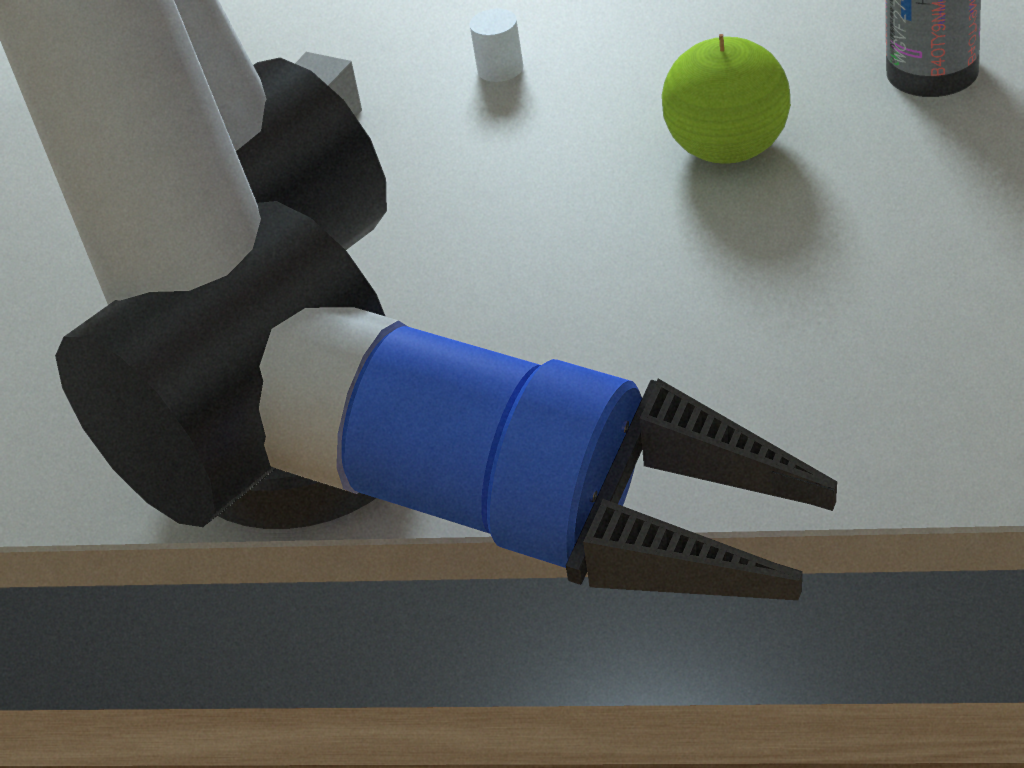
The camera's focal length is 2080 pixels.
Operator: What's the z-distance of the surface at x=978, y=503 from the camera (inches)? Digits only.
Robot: 38.5
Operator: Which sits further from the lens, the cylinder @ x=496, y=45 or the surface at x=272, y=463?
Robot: cylinder @ x=496, y=45
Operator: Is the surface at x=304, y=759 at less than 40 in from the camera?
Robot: Yes
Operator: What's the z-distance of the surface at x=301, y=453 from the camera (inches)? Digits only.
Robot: 32.7
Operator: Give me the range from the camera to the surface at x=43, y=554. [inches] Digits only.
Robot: 41.0
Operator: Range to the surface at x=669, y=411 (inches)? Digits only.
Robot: 32.3
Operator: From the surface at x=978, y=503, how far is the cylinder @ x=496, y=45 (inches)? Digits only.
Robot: 18.0
